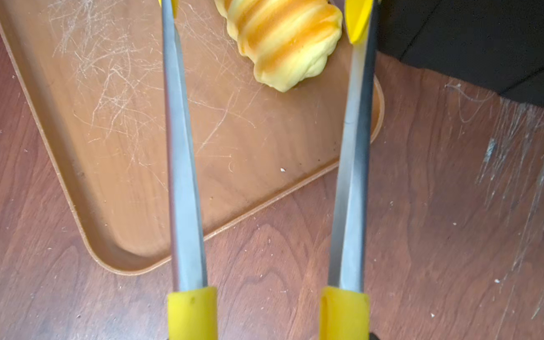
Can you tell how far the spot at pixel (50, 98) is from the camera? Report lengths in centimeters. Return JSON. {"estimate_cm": 21.6}
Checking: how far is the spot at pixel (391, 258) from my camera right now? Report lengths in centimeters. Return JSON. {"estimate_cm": 18.4}
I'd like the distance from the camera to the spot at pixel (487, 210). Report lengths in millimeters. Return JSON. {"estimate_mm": 185}
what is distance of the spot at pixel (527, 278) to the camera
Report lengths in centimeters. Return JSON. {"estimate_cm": 17.7}
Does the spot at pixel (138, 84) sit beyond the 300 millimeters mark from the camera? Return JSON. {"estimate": false}
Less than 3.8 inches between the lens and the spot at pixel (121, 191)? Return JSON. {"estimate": false}
